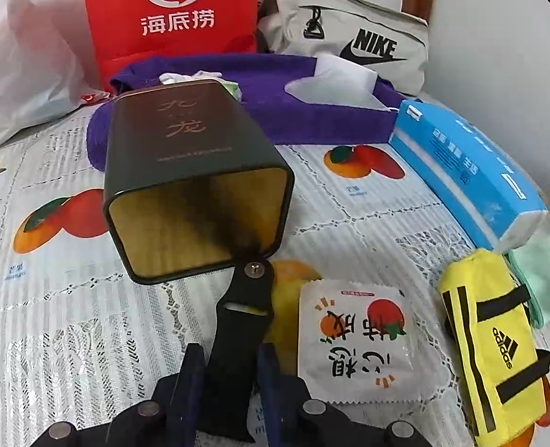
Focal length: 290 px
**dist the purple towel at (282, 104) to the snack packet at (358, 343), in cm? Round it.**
~19 centimetres

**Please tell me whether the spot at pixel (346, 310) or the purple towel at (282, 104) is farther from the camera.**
The purple towel at (282, 104)

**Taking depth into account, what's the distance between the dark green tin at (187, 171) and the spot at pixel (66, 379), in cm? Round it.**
~11 centimetres

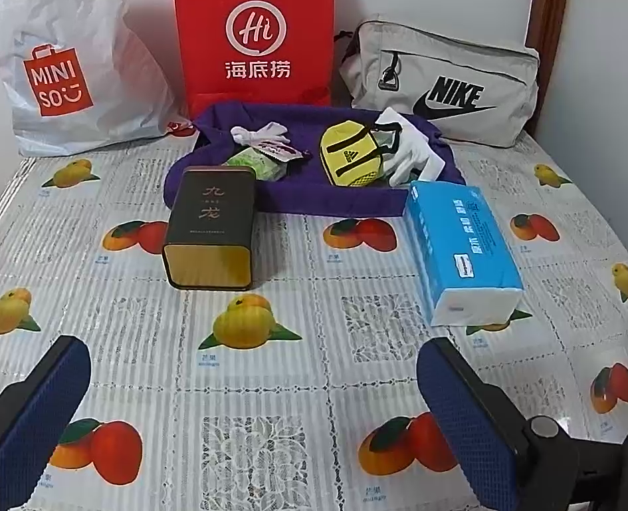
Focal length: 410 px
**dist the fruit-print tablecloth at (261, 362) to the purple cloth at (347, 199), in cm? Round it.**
~22 centimetres

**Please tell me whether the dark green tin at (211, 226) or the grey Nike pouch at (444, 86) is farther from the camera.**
The grey Nike pouch

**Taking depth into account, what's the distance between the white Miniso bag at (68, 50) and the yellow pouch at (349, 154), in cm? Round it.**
~38 centimetres

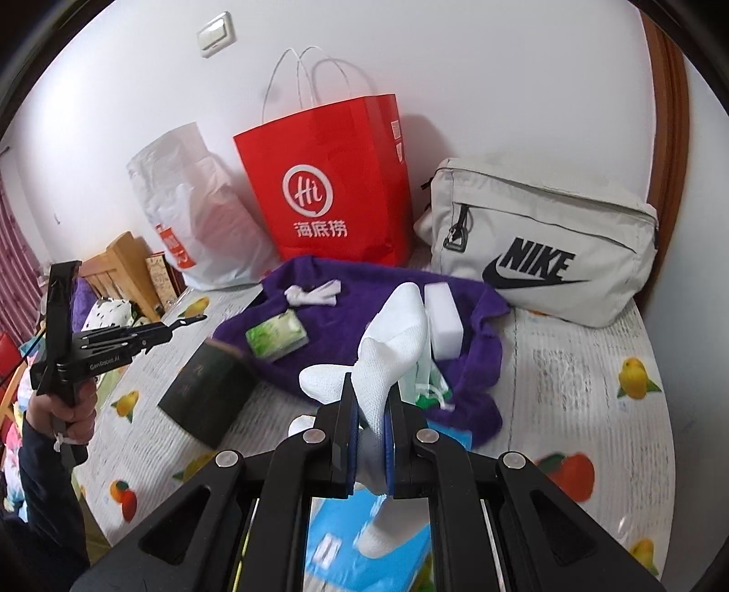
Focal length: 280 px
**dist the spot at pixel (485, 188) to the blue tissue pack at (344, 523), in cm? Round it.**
~38 centimetres

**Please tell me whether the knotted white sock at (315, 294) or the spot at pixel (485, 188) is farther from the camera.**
The knotted white sock at (315, 294)

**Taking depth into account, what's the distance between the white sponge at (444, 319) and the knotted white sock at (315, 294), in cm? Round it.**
~21 centimetres

